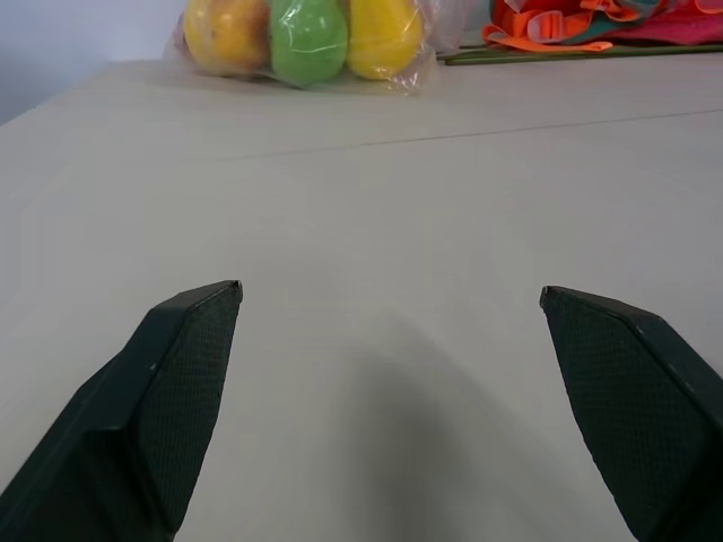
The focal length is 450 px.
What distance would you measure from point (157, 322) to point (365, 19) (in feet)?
1.27

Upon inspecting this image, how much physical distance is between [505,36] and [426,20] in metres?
0.12

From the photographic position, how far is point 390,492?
109 mm

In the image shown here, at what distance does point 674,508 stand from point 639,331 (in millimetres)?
25

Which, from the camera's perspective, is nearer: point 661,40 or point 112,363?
point 112,363

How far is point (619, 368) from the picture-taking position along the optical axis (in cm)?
7.4

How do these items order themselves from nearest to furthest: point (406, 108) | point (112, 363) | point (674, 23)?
point (112, 363), point (406, 108), point (674, 23)

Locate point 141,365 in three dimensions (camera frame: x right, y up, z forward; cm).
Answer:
(-3.1, -1.4, 6.4)

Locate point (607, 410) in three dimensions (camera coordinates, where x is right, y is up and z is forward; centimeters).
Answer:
(4.3, -2.4, 7.7)

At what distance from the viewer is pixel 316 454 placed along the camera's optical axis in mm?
118

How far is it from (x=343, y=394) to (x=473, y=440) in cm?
4.0

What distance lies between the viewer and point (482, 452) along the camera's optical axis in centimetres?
11.3

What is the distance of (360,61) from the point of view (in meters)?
0.40

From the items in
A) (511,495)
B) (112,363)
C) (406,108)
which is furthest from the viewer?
(406,108)

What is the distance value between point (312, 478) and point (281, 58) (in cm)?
37.9

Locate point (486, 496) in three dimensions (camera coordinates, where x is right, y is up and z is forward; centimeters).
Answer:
(2.9, -5.3, 10.3)

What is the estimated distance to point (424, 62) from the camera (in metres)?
0.42

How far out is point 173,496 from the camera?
6.7 cm

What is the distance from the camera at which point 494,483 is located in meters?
0.10

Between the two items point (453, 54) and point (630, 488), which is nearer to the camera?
point (630, 488)

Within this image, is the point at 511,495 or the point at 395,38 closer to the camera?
the point at 511,495

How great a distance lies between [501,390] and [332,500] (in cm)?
5.6

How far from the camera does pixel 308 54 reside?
388 mm
